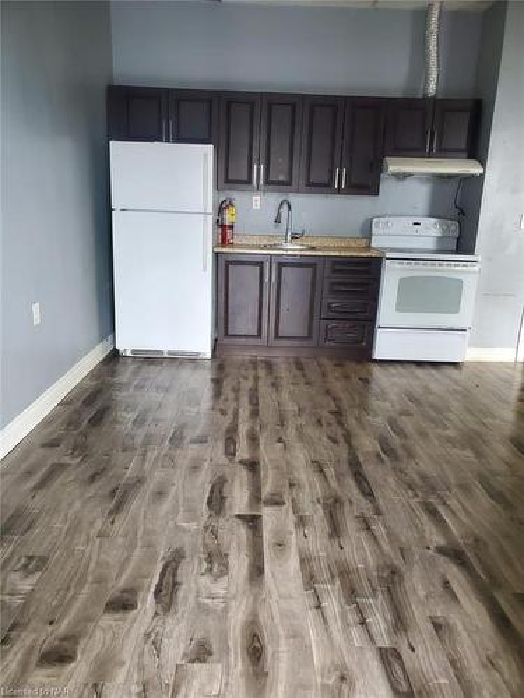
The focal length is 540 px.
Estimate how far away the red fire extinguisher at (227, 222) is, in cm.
453.5
